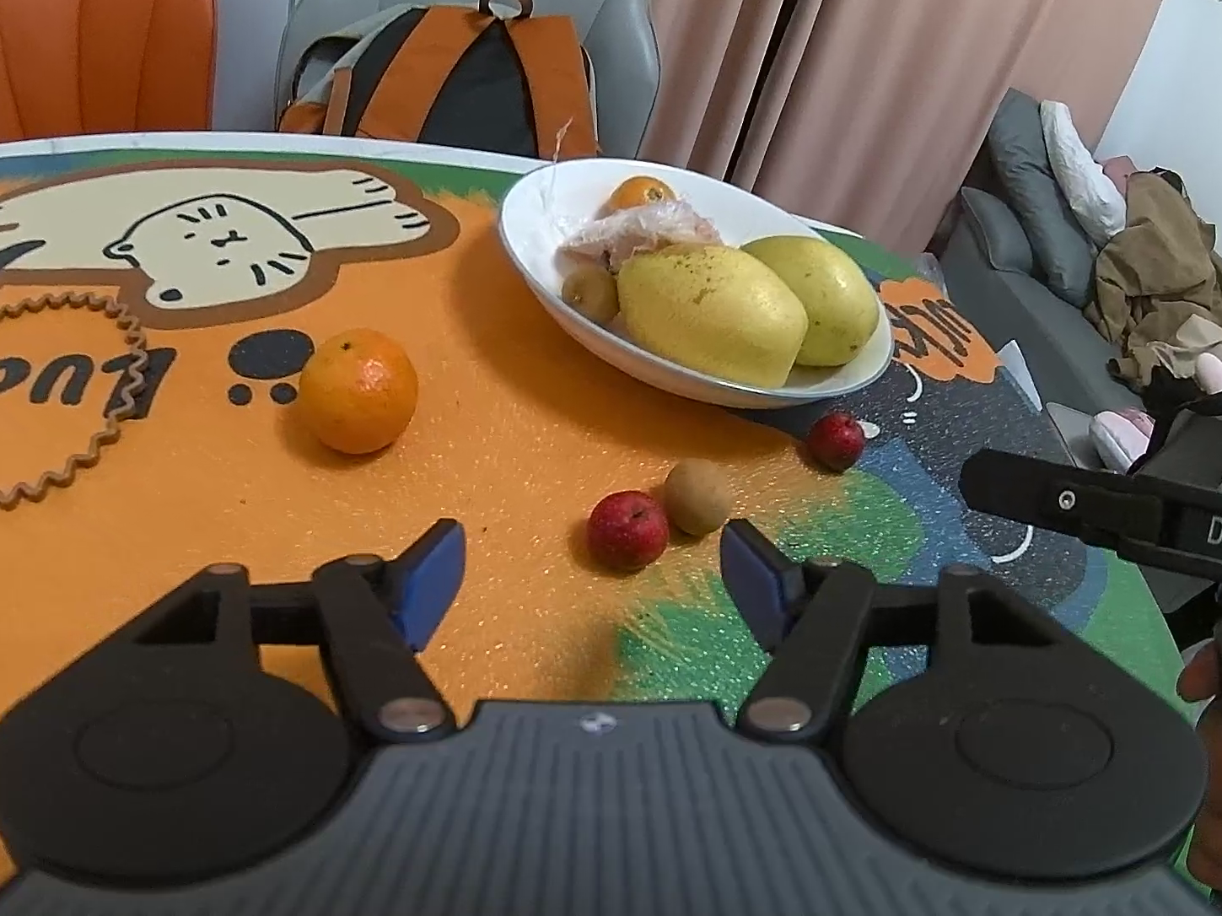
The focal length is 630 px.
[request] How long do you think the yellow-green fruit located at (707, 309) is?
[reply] about 0.080 m
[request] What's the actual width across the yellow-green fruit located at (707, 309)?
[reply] about 0.051 m
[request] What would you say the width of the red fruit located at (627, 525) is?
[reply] about 0.026 m
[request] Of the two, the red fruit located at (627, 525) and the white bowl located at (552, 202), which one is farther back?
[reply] the white bowl
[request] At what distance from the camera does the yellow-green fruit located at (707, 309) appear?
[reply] about 0.232 m
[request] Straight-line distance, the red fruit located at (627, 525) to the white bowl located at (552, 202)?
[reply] about 0.194 m
